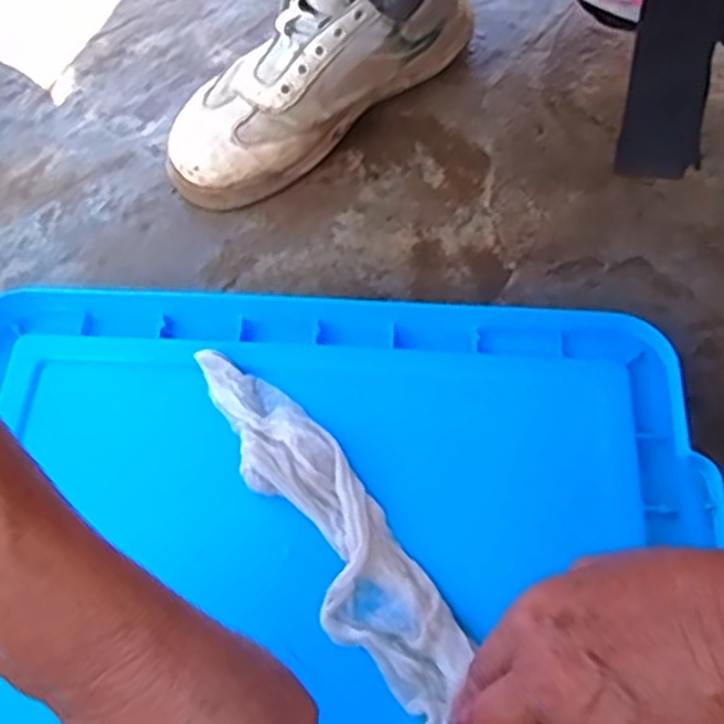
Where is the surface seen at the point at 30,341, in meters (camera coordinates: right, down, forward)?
(-0.198, -0.012, 0.471)

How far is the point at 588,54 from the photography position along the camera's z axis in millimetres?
601

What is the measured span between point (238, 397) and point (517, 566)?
0.565 ft

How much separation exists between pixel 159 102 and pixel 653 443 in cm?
41.4

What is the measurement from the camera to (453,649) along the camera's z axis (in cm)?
37.6

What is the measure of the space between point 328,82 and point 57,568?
38.4cm

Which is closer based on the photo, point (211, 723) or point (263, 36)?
point (211, 723)

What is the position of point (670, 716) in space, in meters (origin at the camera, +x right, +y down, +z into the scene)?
(0.107, 0.123, 0.280)

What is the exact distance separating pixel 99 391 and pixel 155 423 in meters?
0.039

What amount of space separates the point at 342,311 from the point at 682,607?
256 millimetres

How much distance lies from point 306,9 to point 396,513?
0.309m

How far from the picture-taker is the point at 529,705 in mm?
296

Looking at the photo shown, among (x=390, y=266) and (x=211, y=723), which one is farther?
(x=390, y=266)

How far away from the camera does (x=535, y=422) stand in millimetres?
451

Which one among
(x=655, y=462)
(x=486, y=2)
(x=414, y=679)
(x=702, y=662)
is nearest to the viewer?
(x=702, y=662)

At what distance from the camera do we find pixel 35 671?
0.747 ft

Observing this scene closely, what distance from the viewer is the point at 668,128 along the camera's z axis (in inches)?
14.51

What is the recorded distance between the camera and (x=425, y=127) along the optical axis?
57.3cm

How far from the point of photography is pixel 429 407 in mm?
454

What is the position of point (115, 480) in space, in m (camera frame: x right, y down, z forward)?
(-0.136, 0.066, 0.435)

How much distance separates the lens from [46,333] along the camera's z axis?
47.6 cm

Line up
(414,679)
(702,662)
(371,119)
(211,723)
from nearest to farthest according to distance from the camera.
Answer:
(211,723) → (702,662) → (414,679) → (371,119)

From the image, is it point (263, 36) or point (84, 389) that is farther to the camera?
point (263, 36)
